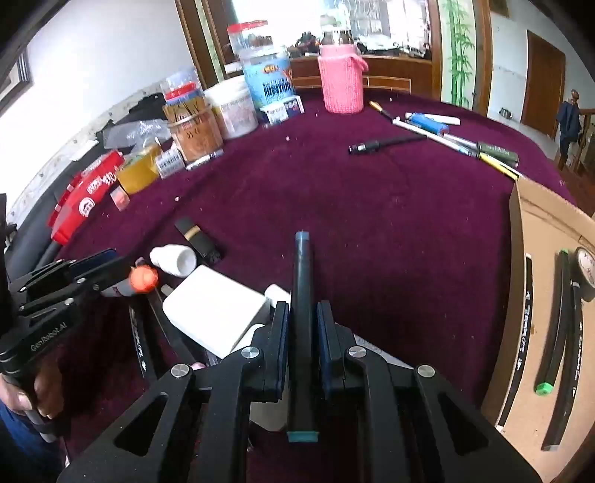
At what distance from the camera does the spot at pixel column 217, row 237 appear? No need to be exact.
21 centimetres, roughly.
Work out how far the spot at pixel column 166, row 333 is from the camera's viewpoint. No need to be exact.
Close to 14 centimetres.
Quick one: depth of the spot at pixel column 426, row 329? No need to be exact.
I'd say 13 centimetres.
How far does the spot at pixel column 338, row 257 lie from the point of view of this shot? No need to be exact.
The depth is 17 centimetres.
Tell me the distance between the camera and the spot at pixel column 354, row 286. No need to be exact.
Around 16 centimetres.
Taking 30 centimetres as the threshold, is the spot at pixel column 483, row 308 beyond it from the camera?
No
